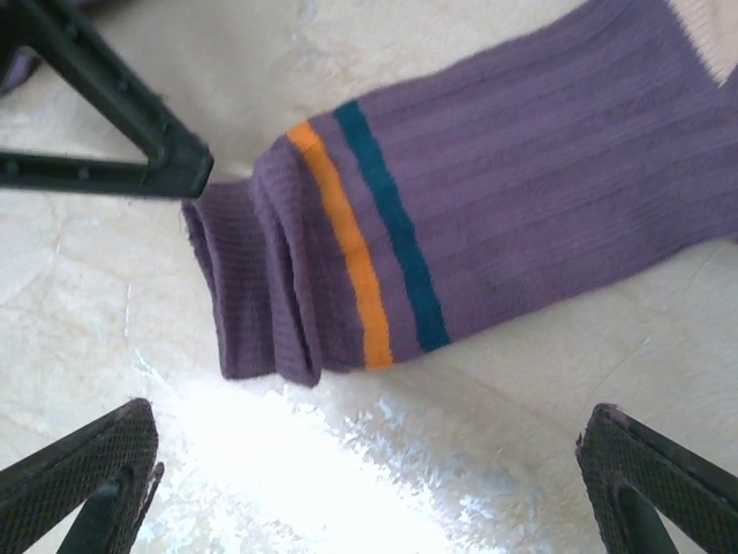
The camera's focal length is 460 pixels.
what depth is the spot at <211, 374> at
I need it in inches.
Around 6.9 in.

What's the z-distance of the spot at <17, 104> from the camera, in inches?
Around 8.8 in.

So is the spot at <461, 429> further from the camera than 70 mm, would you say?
Yep.

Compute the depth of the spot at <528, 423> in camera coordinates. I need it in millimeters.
Around 143 mm.

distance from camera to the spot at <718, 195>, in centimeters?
Around 13.5 cm.

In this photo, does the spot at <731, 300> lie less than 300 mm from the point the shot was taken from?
Yep.

